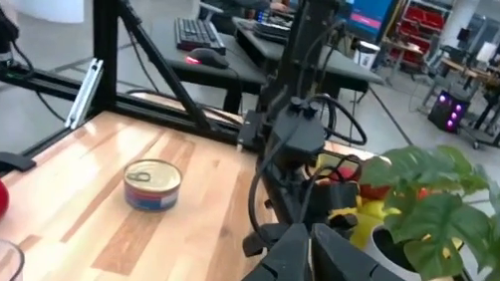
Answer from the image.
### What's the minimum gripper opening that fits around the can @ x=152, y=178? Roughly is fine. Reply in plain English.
Close to 8 centimeters.

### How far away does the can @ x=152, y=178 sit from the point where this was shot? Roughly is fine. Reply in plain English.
Depth: 49 centimeters.

